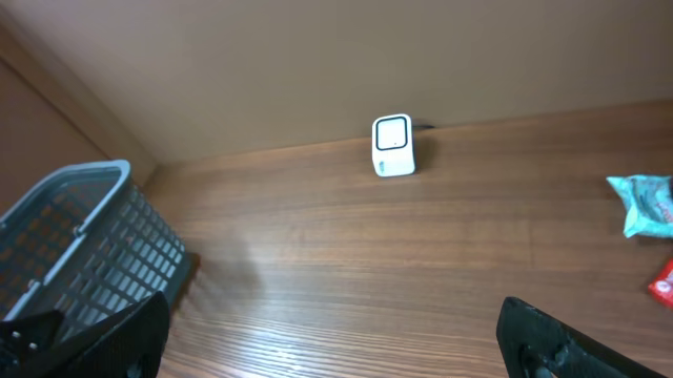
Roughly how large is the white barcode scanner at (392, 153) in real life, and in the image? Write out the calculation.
Real size ≈ 13.9 cm
Edges: (389, 115), (394, 175)
Size in the image = √((394 - 389)² + (175 - 115)²) = 60 px
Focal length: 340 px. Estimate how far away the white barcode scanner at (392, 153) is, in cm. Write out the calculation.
Depth = focal length · real size / size in the image = 340 · 13.9 / 60 = 78.8 cm
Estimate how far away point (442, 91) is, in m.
0.78
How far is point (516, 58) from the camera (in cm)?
68.7
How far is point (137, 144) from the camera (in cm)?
112.8
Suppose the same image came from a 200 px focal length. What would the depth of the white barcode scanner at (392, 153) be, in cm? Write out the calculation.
Depth = focal length · real size / size in the image = 200 · 13.9 / 60 = 46.3 cm
